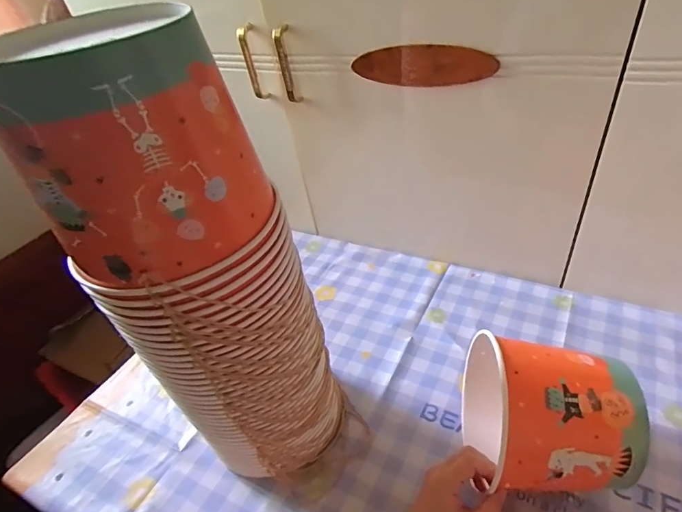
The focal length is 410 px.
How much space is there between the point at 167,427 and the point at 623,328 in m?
0.65

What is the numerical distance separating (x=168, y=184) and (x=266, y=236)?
0.08 meters

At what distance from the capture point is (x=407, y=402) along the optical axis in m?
0.52

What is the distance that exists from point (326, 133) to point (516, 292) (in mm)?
435

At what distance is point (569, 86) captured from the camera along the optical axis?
77.6 cm

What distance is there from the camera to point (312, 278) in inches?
29.27

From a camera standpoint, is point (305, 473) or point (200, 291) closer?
point (200, 291)

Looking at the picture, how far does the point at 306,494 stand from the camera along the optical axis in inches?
17.68

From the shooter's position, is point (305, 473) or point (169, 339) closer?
point (169, 339)

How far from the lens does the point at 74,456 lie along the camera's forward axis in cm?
52.2

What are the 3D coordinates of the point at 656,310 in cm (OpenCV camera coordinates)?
(47.2, 8.1, 56.7)

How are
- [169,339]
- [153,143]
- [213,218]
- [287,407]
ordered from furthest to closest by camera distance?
[287,407]
[169,339]
[213,218]
[153,143]

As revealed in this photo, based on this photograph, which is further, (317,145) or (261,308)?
(317,145)

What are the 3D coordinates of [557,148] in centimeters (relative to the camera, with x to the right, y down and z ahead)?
(43.8, -21.4, 80.1)

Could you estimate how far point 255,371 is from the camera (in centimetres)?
35.6

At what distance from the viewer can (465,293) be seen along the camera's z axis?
0.66 metres

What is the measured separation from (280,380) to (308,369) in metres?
0.04

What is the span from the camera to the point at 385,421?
1.640ft

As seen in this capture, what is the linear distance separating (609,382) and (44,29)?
513mm

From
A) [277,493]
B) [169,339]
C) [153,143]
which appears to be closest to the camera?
[153,143]

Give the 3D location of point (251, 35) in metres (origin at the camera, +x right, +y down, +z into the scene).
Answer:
(-0.131, -0.328, 0.650)

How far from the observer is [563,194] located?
0.80 meters

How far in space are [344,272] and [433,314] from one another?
19.1 centimetres
